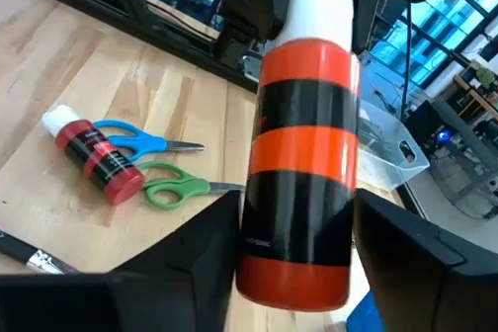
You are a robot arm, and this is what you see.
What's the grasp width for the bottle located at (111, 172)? around 0.03 meters
